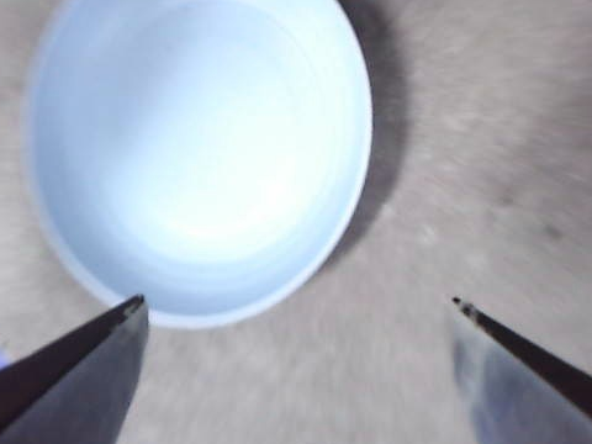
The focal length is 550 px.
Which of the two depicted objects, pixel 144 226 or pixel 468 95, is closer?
pixel 468 95

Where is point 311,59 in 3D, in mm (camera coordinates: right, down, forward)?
(8, -81, 275)

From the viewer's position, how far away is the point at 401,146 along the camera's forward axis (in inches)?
10.58

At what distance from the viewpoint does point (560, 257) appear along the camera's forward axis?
247 mm

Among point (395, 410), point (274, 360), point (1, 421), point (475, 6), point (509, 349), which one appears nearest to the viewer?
point (1, 421)

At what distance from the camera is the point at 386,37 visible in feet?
0.881

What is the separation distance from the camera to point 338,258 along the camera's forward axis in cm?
28.3

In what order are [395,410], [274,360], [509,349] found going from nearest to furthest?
[509,349], [395,410], [274,360]

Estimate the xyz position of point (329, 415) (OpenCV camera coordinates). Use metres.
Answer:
(0.017, 0.099, 0.289)

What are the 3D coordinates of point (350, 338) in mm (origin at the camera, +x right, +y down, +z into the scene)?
(28, 59, 283)

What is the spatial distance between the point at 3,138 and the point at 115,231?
0.104 m

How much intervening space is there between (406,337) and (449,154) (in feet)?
0.298

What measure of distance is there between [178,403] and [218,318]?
0.076m

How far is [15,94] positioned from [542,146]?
305 millimetres

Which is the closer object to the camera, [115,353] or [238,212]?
[115,353]

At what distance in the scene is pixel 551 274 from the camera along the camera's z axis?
24.8 cm

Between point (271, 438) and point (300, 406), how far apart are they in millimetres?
25

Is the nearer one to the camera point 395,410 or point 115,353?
point 115,353

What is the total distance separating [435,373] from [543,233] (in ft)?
0.271

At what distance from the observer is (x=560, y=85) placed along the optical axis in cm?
24.3

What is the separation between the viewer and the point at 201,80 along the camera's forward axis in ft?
0.982

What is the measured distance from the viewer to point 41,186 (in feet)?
1.038

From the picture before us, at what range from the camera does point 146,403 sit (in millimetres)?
329
